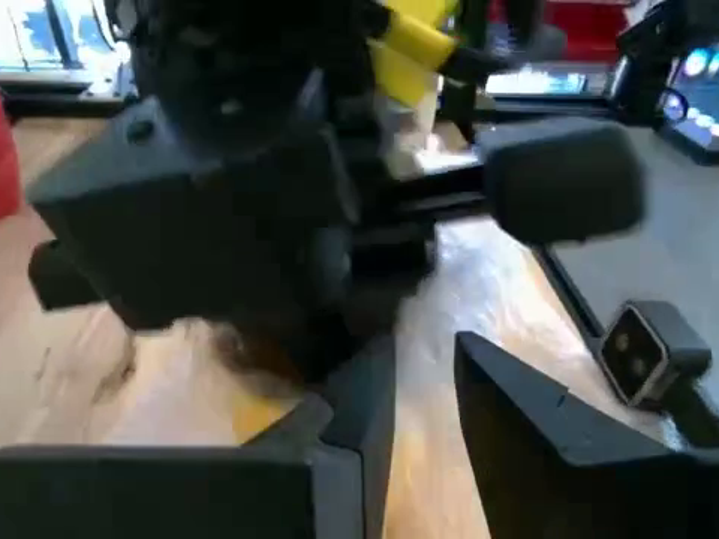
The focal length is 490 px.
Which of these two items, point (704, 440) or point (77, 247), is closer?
point (77, 247)

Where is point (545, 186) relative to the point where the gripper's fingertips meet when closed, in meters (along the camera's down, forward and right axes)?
(-0.043, 0.023, 0.037)

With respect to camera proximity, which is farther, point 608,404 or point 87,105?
point 87,105

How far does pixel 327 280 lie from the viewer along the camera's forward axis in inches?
4.15

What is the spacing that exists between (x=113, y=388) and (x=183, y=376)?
0.037 metres

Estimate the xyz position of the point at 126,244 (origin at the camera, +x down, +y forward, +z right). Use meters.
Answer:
(-0.005, 0.101, -0.047)

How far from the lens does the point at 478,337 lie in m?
0.102

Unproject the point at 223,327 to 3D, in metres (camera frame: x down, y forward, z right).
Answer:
(0.037, 0.317, -0.087)

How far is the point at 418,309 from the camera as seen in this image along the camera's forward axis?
0.335m

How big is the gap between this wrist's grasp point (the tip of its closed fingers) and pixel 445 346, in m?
0.203

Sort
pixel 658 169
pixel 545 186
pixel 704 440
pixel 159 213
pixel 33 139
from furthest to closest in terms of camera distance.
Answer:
pixel 658 169, pixel 33 139, pixel 704 440, pixel 545 186, pixel 159 213

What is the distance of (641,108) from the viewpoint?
2.022ft

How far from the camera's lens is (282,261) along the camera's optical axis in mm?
102

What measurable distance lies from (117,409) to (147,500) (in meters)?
0.261

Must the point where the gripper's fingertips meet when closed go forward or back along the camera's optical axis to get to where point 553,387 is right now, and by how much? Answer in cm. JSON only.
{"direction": "back", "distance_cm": 3.3}

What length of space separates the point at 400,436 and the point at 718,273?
1753 millimetres

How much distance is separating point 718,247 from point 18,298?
2034 millimetres

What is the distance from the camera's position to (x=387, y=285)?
6.42 inches

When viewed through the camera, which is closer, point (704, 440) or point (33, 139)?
point (704, 440)

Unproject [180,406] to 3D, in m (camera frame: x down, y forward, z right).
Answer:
(0.074, 0.266, -0.097)

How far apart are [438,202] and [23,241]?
366mm

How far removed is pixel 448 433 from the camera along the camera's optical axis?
255 millimetres

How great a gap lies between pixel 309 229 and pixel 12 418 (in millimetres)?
247

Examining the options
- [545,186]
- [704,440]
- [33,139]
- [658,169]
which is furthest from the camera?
[658,169]

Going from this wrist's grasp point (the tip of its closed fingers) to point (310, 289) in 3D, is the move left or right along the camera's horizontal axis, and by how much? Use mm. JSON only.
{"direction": "left", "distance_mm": 25}

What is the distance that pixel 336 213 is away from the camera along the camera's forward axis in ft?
0.317

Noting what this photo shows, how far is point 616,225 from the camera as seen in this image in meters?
0.131
